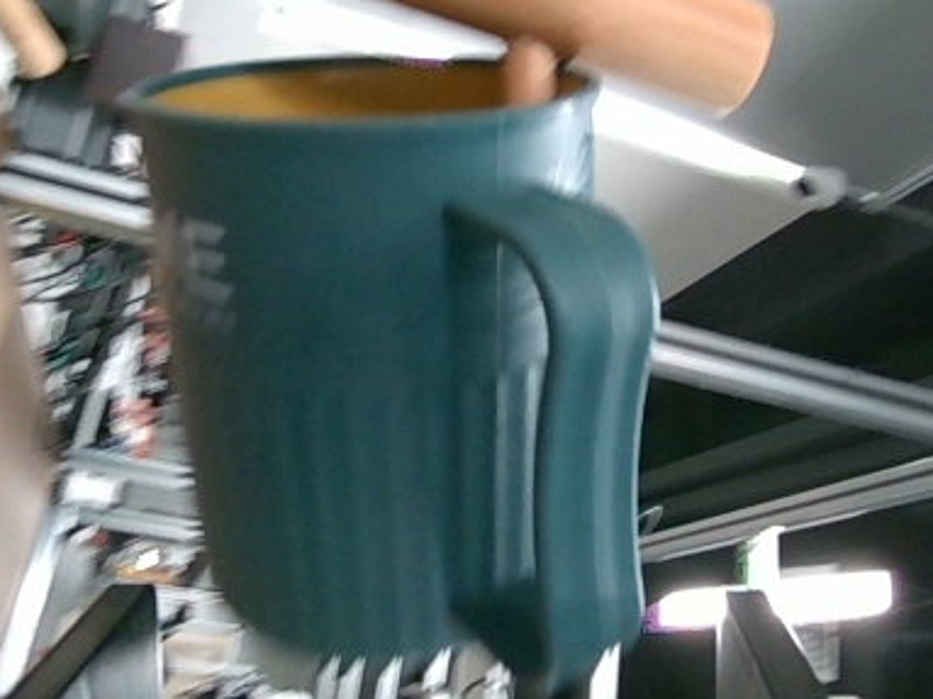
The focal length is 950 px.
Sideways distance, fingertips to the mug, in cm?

left by 0.4 cm

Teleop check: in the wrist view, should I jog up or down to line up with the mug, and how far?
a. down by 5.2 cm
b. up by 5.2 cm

b.

